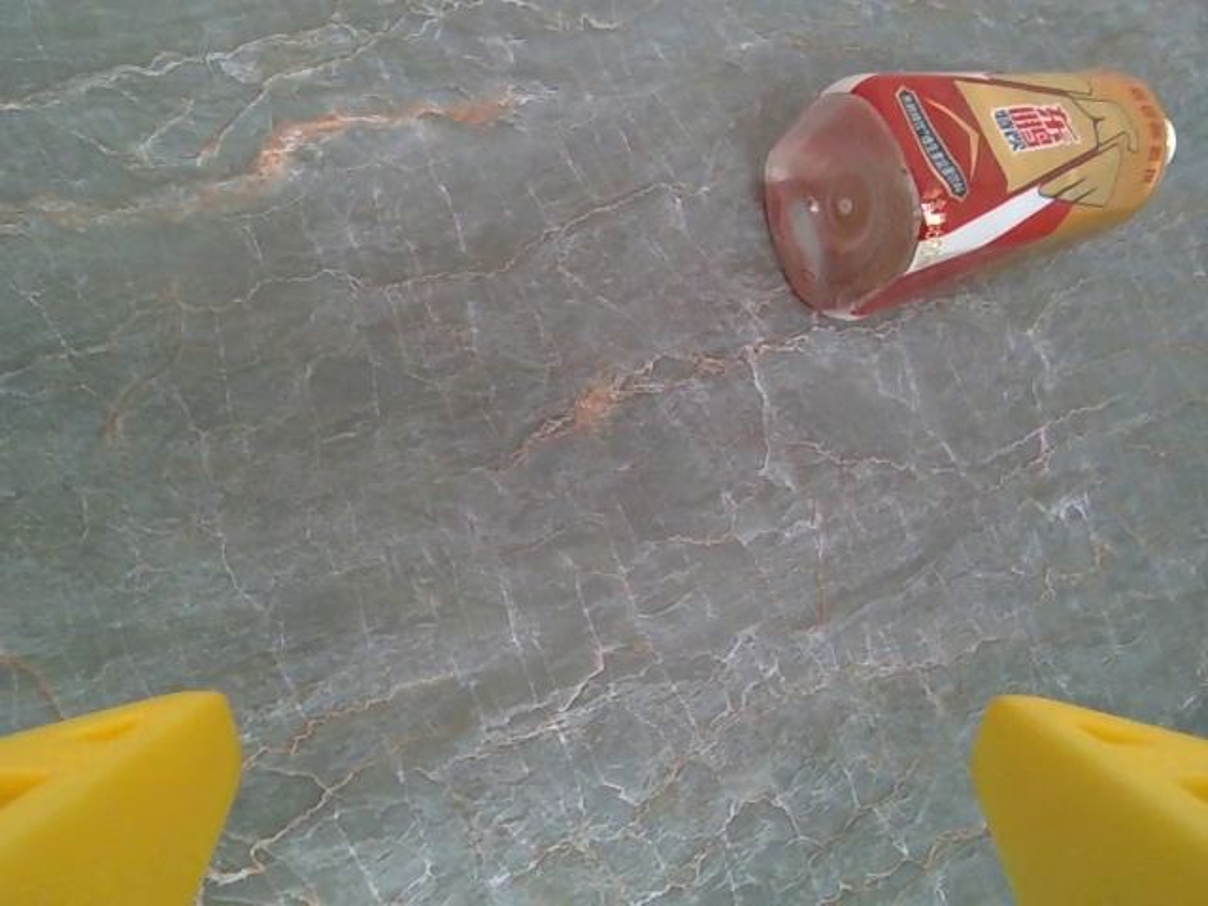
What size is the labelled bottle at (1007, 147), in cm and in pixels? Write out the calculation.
Physical size: about 14.9 cm
Opposite edges: (769, 227), (1156, 98)
Size in pixels = sqrt((1156 - 769)^2 + (227 - 98)^2) = 408 px
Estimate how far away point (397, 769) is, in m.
0.180
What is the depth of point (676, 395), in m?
0.236
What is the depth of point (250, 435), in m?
0.185
